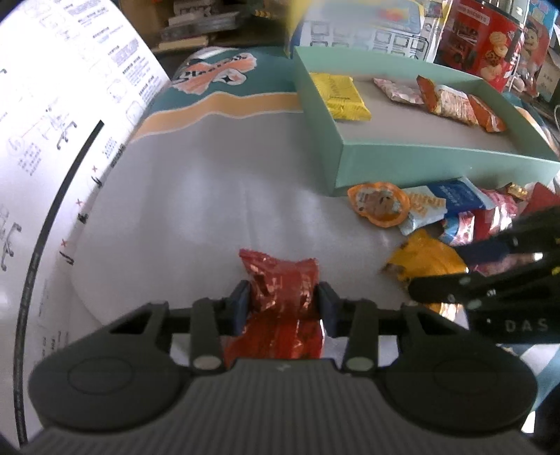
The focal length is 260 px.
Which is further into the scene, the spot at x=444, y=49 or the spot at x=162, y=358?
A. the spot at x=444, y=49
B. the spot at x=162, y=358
A. the spot at x=444, y=49
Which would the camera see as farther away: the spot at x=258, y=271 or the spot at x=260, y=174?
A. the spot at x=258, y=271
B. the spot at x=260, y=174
B. the spot at x=260, y=174
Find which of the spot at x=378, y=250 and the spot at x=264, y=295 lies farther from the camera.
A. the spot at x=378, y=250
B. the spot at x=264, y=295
A. the spot at x=378, y=250
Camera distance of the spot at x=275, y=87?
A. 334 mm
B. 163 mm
A. 334 mm
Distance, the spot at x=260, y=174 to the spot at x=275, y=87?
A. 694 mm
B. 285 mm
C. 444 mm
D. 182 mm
D. 182 mm
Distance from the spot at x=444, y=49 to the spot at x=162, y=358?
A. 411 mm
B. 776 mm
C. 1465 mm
B. 776 mm
